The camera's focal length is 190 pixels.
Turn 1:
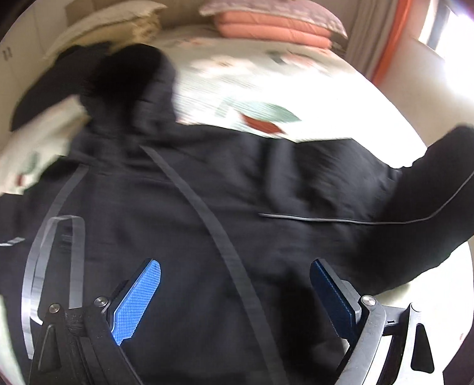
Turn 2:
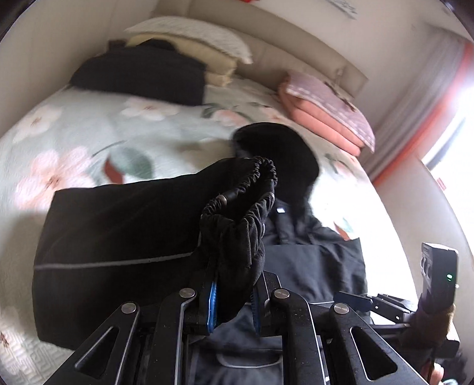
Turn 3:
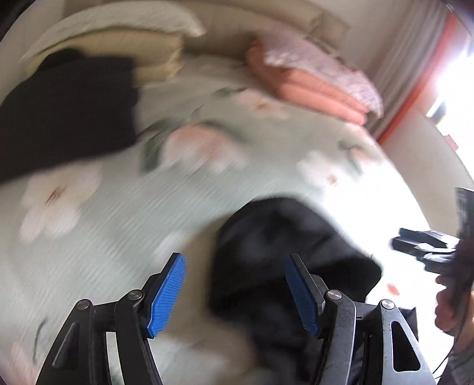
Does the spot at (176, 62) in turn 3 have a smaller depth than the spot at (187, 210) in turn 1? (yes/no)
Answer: No
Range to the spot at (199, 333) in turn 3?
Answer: 17.8 centimeters
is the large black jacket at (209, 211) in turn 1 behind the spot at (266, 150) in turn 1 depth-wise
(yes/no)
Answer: No
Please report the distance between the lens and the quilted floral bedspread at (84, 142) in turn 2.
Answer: 31.2 centimeters
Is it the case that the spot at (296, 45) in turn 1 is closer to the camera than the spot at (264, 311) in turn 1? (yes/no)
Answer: No
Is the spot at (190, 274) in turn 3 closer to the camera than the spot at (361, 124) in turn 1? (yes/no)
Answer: Yes
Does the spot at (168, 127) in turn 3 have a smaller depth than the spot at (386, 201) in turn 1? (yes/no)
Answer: No
